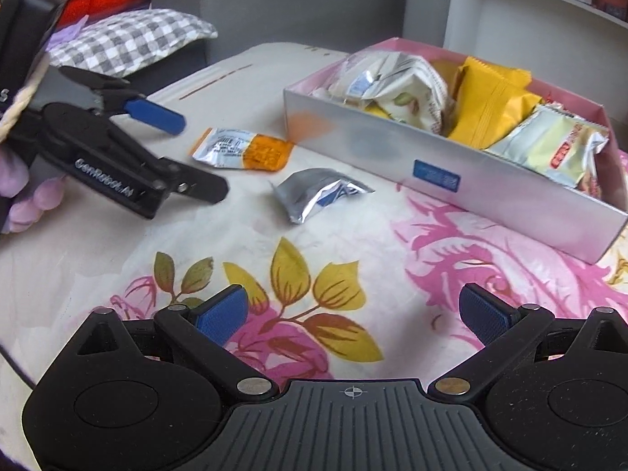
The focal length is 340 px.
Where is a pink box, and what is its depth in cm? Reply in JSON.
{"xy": [579, 225], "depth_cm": 17.4}
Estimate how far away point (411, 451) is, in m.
0.041
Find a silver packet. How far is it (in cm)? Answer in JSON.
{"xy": [307, 192], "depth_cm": 20.2}
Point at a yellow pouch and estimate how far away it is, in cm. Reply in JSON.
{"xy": [493, 100], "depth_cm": 21.8}
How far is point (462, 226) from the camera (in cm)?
20.7
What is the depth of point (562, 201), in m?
0.173
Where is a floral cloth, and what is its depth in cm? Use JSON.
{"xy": [354, 292], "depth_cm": 17.2}
